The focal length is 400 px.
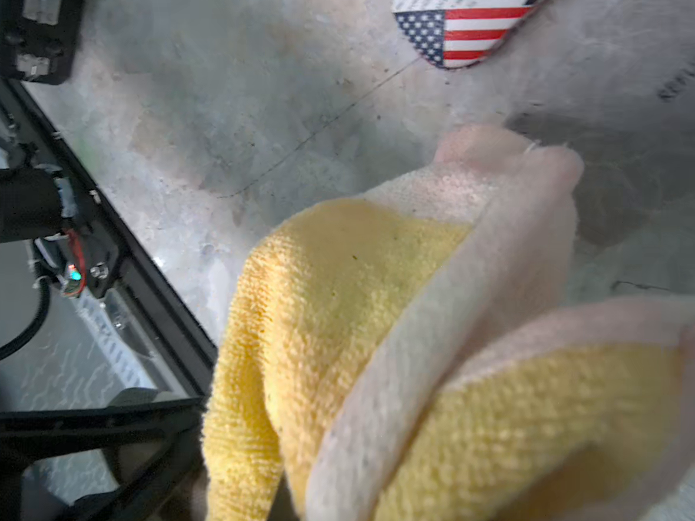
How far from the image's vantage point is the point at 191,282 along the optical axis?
1.115 feet

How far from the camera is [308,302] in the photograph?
0.283 feet

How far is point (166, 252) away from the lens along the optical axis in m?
0.350

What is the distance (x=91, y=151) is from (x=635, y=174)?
17.07 inches

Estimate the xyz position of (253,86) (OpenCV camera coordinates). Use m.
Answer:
(-0.067, -0.117, 0.275)

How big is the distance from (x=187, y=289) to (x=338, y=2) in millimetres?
244

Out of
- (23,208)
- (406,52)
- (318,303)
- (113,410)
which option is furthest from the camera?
(23,208)

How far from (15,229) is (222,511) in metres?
0.367

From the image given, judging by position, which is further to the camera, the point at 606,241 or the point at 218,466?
the point at 606,241

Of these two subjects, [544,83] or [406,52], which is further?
[406,52]

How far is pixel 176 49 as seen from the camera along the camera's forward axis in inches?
12.02

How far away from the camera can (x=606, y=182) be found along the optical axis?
178 millimetres

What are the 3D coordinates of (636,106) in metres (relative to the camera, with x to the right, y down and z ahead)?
(0.118, -0.059, 0.164)

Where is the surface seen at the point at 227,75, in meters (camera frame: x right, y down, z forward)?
(-0.090, -0.129, 0.285)

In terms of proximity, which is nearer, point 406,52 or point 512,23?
point 512,23

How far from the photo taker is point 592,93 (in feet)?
0.557

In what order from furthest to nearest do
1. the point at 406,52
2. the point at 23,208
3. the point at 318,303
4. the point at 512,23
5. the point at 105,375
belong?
the point at 105,375
the point at 23,208
the point at 406,52
the point at 512,23
the point at 318,303

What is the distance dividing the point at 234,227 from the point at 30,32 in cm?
24.6

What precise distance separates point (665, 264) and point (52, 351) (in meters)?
0.582

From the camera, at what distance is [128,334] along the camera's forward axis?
0.389 m

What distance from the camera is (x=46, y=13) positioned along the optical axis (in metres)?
0.321

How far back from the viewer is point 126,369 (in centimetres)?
40.0

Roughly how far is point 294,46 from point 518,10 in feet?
0.463
